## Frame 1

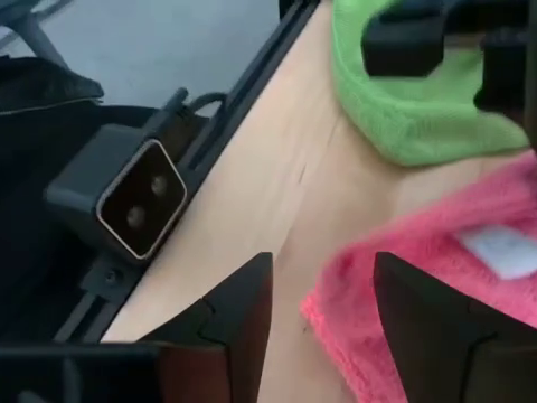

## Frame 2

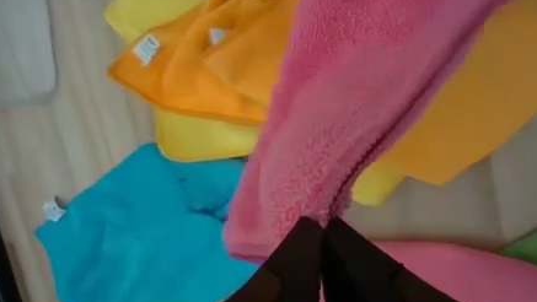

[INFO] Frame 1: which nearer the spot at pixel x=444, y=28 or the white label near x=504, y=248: the spot at pixel x=444, y=28
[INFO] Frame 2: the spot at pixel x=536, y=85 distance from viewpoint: 24.3 cm
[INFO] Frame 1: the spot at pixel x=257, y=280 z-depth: 8.4 cm
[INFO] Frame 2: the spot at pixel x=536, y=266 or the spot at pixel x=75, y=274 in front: the spot at pixel x=536, y=266
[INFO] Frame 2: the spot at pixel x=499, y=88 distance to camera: 24.9 cm
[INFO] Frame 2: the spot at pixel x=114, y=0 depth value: 36.7 cm
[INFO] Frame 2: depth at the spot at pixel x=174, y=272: 37.0 cm
